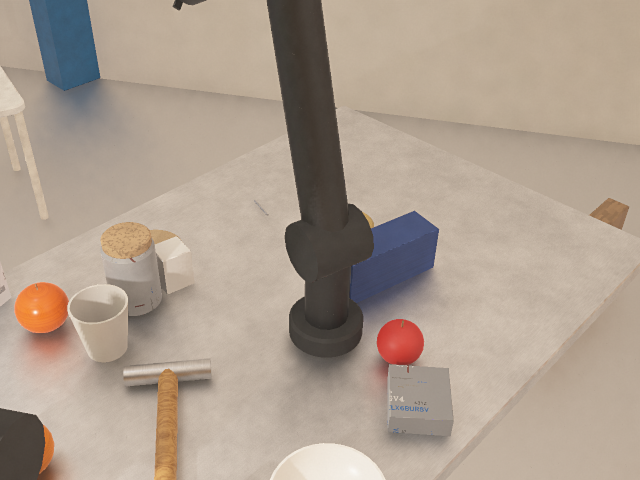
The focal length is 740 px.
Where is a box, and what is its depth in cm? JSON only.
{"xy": [419, 400], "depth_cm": 90.9}
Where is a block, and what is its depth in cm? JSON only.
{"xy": [395, 255], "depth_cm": 108.4}
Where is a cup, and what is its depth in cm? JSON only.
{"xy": [99, 308], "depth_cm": 100.3}
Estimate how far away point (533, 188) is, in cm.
291.8
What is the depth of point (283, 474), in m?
0.83
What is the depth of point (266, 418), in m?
0.92
